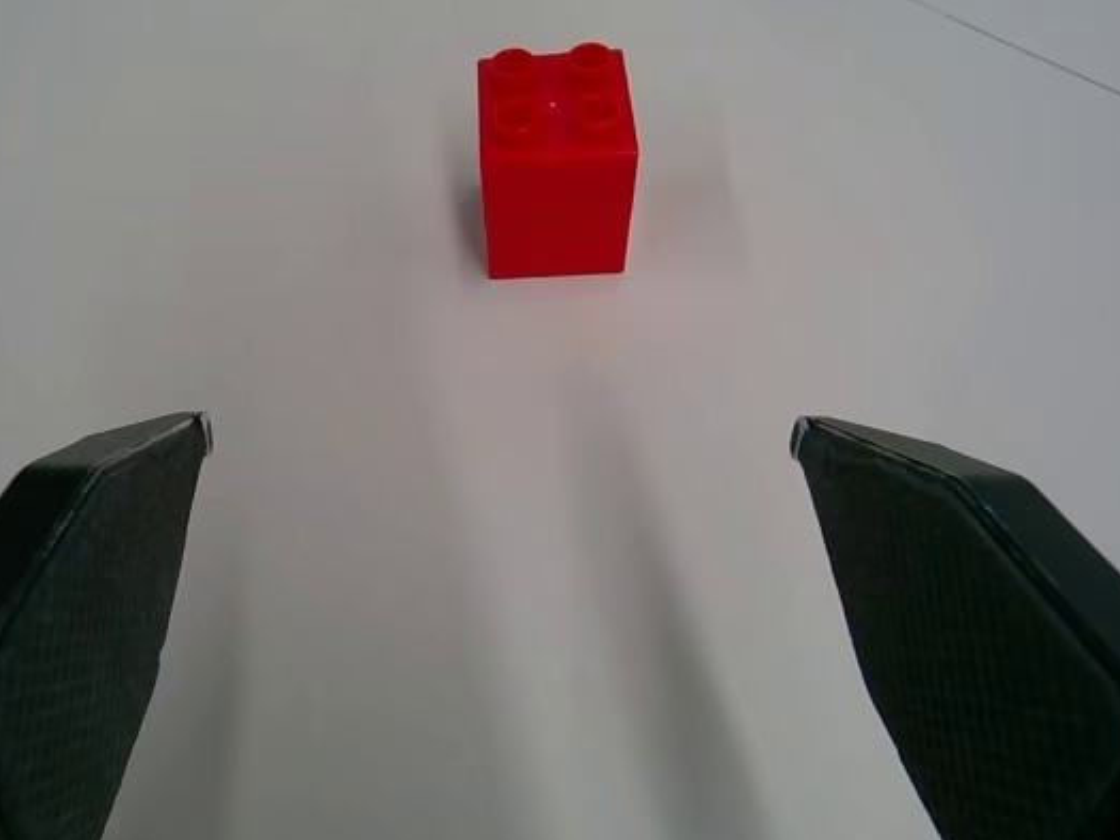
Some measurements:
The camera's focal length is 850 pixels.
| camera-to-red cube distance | 16.2 cm |
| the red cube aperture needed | 3.0 cm |
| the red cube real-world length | 4.6 cm |
